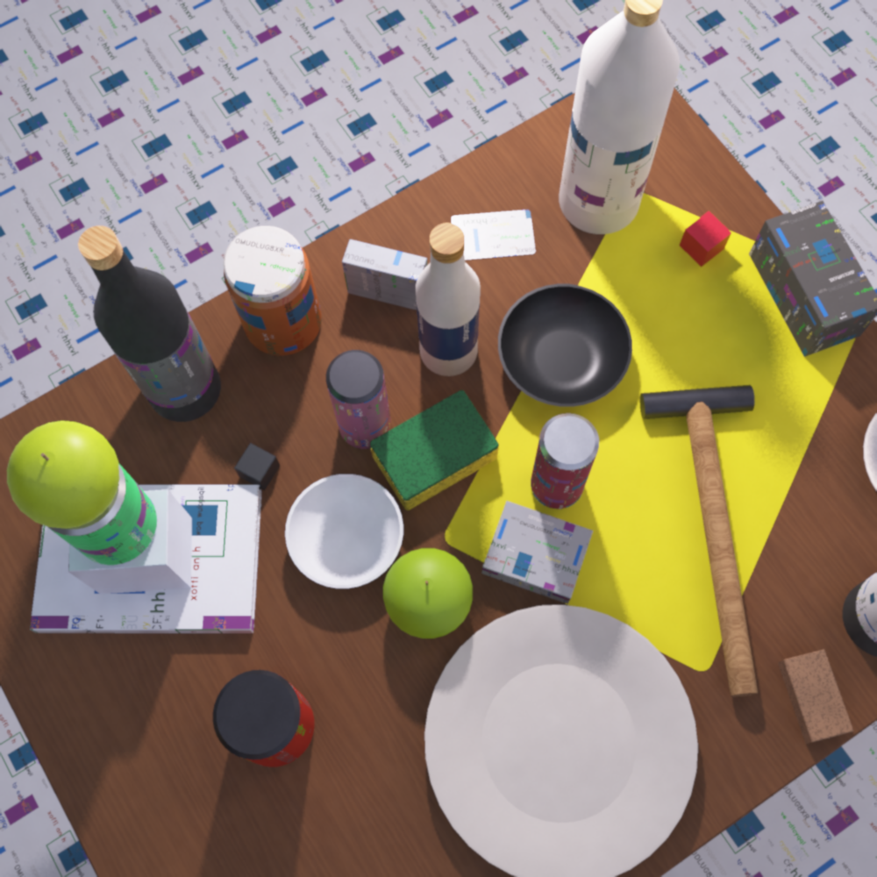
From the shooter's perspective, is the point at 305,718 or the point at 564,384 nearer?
the point at 305,718

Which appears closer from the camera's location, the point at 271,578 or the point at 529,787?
the point at 529,787

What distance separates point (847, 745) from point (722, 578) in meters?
0.911

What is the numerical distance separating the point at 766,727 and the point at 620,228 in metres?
0.533

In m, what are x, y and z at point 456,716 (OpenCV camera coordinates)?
(0.017, 0.256, 1.040)

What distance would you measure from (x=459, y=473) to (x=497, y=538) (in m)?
0.075

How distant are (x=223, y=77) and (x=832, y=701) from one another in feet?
5.716

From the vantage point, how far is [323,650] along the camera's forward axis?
1.075 metres

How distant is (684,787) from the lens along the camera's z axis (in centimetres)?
100.8

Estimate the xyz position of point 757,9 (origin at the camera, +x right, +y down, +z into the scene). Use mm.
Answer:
(646, -870, 2292)

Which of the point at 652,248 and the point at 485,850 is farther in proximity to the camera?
the point at 652,248

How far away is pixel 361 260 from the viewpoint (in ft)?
3.724

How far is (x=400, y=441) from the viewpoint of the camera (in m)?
1.101

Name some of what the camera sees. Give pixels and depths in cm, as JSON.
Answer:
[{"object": "card", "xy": [496, 234], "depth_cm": 122.0}, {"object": "jar", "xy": [273, 290], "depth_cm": 105.2}]

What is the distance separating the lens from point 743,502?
111.7 cm

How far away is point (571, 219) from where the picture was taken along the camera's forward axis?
1218mm

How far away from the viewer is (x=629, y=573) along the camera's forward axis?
1.095 m

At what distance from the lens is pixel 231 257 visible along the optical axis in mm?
1064
